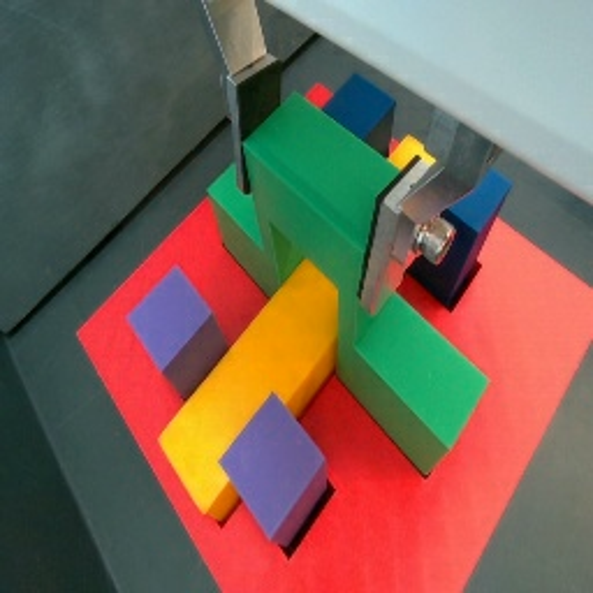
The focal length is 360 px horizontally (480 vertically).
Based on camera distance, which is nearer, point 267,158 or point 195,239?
point 267,158

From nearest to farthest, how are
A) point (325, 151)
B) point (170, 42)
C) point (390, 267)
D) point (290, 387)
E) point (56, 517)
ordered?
point (390, 267) < point (325, 151) < point (290, 387) < point (56, 517) < point (170, 42)

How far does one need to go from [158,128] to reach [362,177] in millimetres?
261

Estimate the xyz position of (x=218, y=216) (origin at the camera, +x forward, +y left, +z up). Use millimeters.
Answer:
(230, 45, 39)

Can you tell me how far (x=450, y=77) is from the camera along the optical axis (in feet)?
0.207

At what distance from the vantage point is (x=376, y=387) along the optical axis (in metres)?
0.175

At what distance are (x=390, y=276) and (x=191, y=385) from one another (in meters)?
0.108

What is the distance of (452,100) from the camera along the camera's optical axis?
0.065 meters

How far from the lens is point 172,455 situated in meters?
0.172

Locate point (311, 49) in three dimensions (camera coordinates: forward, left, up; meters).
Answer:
(0.400, -0.025, 0.207)

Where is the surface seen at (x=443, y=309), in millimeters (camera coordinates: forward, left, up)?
(214, -91, -5)

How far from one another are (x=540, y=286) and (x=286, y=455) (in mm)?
175

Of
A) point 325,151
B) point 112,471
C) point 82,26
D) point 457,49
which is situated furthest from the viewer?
point 82,26

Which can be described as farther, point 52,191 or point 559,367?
point 52,191

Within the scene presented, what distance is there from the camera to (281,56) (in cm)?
38.3

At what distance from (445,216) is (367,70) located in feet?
0.822

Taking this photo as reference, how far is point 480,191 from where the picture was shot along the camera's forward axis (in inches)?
6.88

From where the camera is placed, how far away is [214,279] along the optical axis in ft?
0.779

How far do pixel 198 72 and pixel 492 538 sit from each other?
14.37 inches

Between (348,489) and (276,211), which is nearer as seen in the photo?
(276,211)

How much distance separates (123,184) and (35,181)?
0.219ft

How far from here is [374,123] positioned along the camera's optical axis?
0.198m

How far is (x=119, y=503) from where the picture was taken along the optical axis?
9.59 inches
